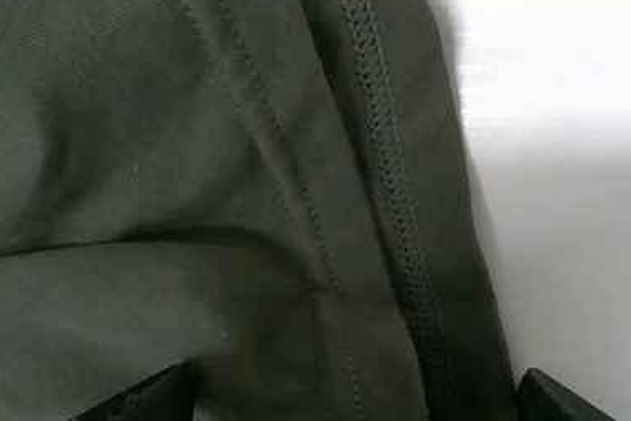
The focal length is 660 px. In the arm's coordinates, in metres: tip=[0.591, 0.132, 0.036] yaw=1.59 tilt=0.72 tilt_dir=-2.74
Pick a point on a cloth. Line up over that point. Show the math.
Cloth: at (149, 135)
Going straight down, the gripper lands at: (353, 380)
Error right in the image ≈ -0.033 m
Error up in the image ≈ 0.054 m
Image right, in the arm's axes = (cos(yaw), sin(yaw)) = (cos(1.59), sin(1.59)) = (-0.019, 1.000)
Image up, in the arm's axes = (-sin(yaw), cos(yaw)) = (-1.000, -0.019)
Move = error right * image right + error up * image up = -0.033 * (-0.019, 1.000) + 0.054 * (-1.000, -0.019) = (-0.053, -0.034) m
Goal = tip + move = (0.591, 0.132) + (-0.053, -0.034) = (0.538, 0.098) m
Length of the move = sqrt((-0.053)^2 + (-0.034)^2) = 0.063 m
Already lined up (within 0.02 m)? 0.063 >= 0.02, so no
